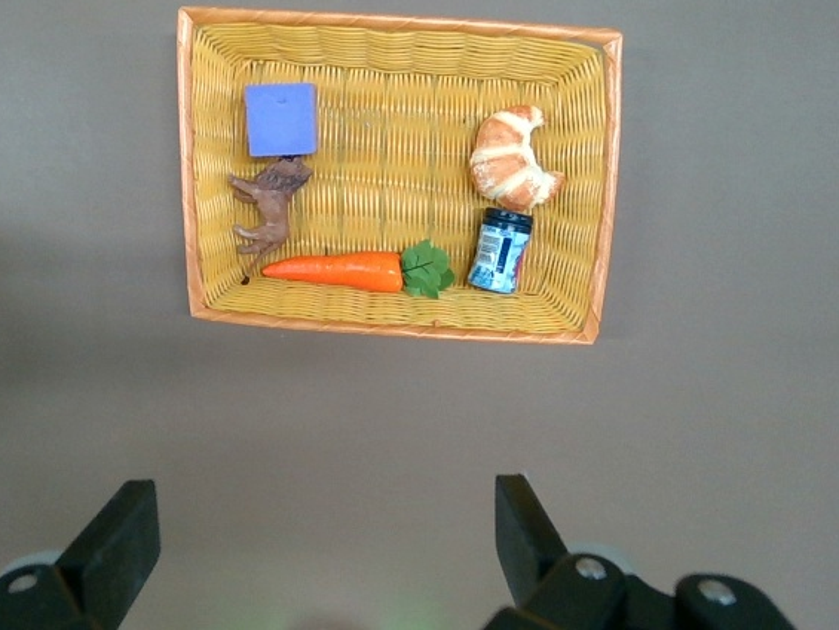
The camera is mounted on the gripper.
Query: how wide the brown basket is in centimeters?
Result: 39.1
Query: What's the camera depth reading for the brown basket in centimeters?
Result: 56.0
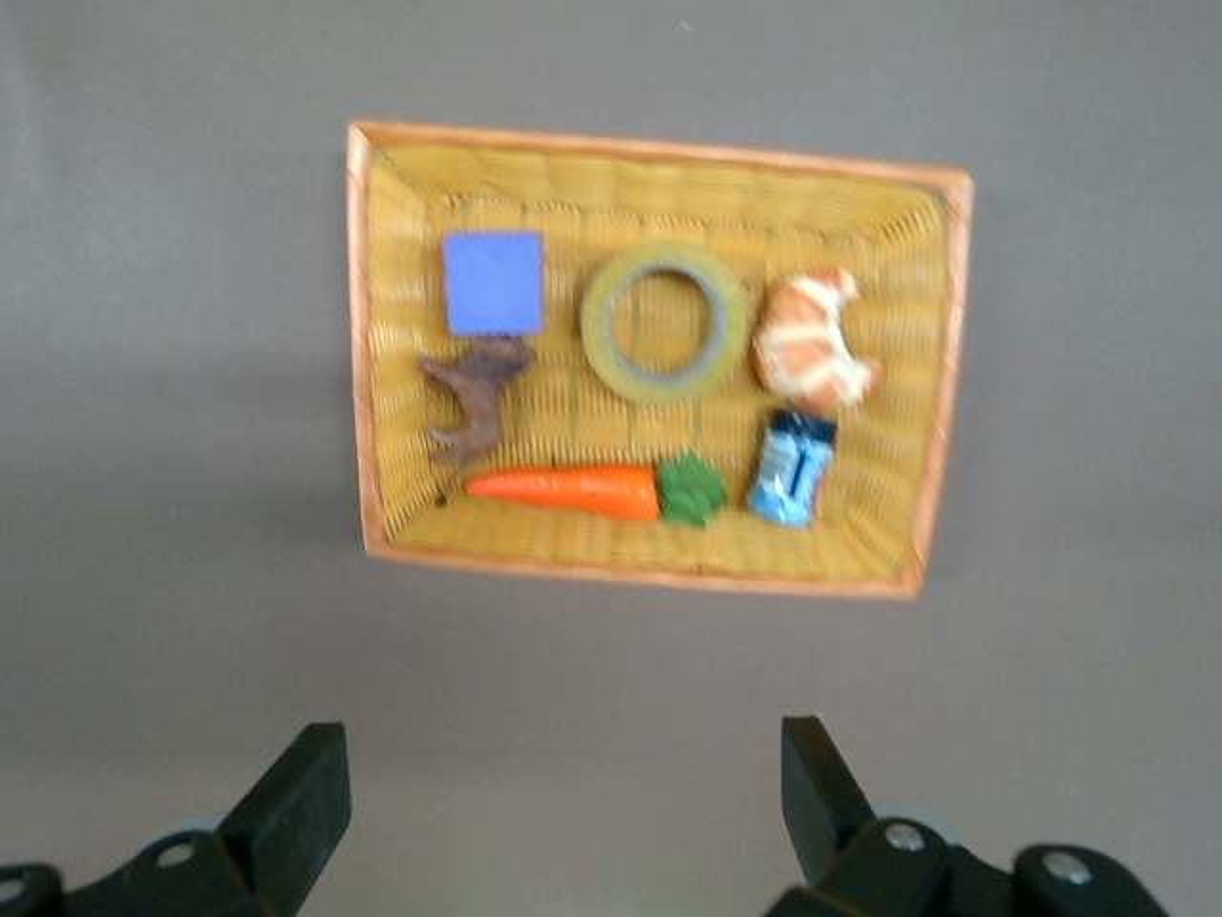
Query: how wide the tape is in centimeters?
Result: 11.8
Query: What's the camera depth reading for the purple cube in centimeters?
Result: 46.8
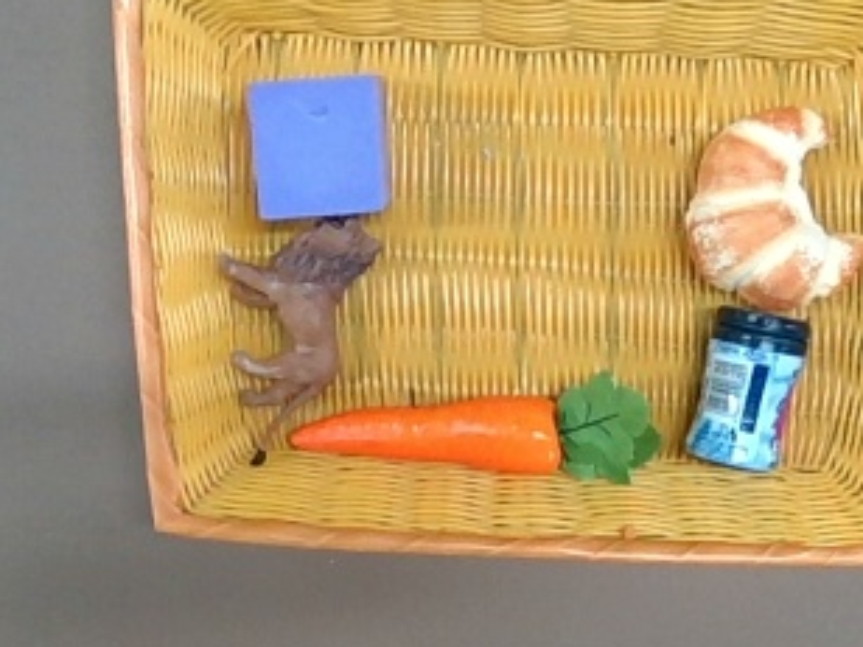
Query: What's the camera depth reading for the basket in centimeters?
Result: 54.6
